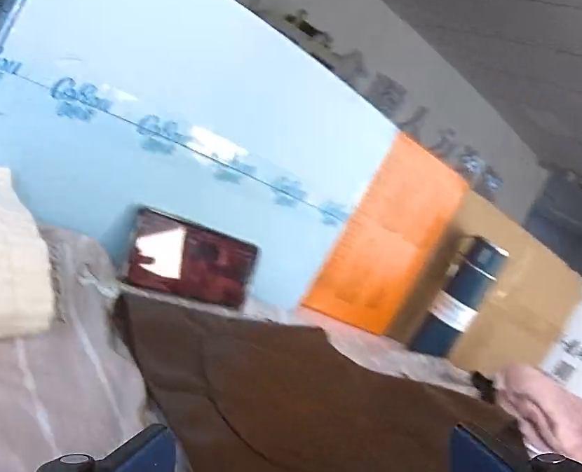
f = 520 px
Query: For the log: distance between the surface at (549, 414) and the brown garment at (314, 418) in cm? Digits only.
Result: 41.6
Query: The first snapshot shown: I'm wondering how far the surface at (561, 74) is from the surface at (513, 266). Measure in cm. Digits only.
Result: 359.9
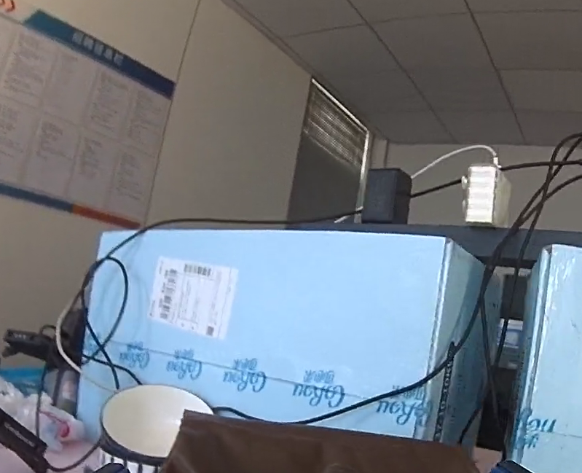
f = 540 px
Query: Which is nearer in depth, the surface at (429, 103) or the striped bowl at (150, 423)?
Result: striped bowl at (150, 423)
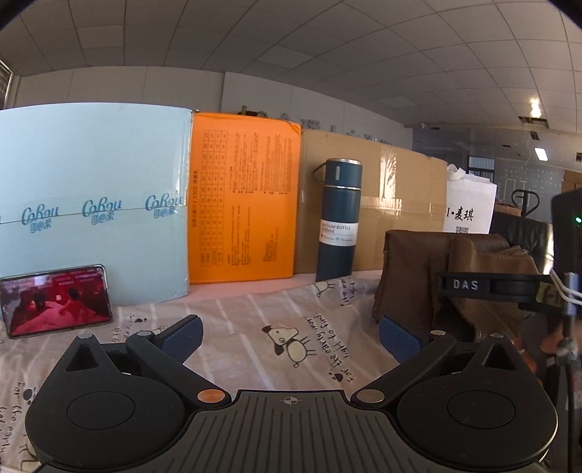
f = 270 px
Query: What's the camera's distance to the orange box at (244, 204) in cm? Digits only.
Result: 45.1
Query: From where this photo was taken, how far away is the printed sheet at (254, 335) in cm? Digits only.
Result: 26.5
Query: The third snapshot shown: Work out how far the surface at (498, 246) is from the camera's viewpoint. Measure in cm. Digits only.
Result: 33.6
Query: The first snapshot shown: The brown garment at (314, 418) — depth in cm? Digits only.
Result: 36.8
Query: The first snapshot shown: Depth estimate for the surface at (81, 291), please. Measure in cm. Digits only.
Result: 37.1
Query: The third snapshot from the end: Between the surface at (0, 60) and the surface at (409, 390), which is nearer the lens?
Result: surface at (0, 60)
